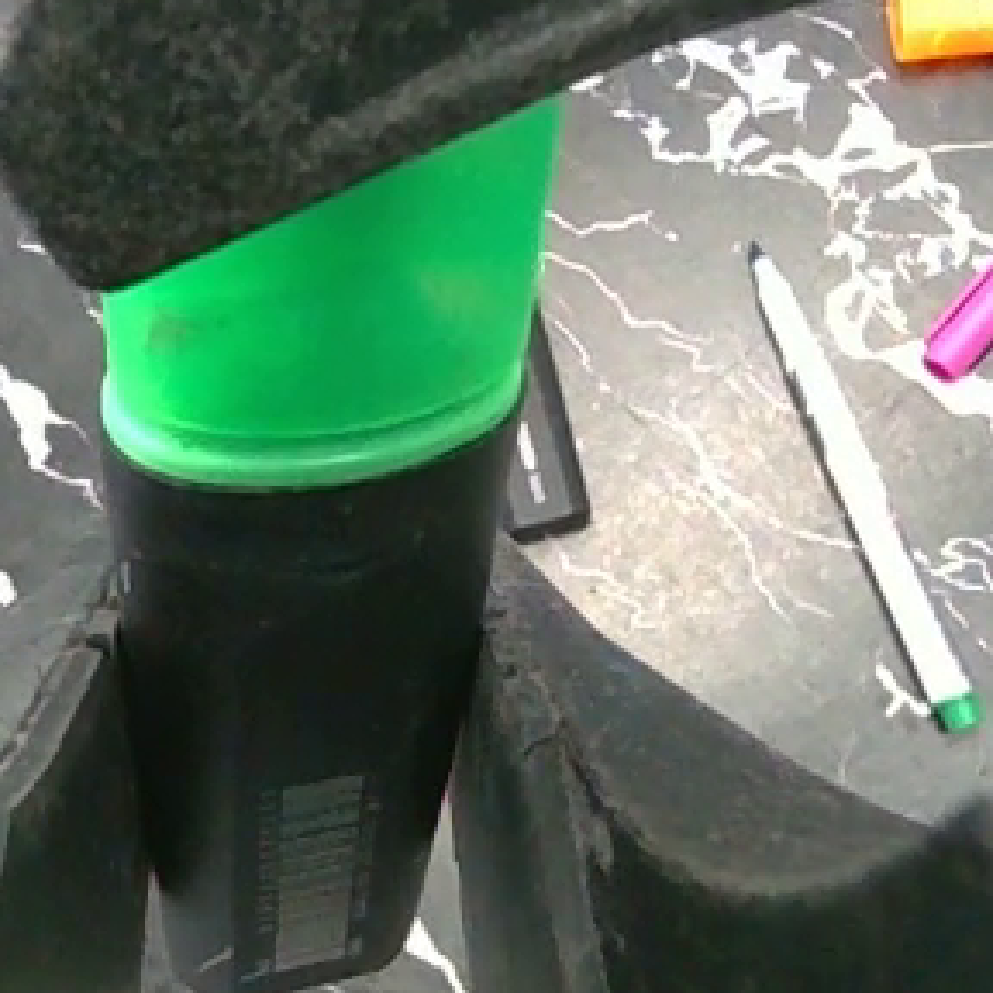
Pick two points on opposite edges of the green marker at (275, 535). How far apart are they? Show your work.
True span ≈ 2.7 cm
Endpoints: (112, 515), (491, 563)
Span in the image = √((491 − 112)² + (563 − 515)²) = 382 px
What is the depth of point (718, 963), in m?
0.046
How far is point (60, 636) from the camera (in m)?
0.105
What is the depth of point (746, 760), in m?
0.084
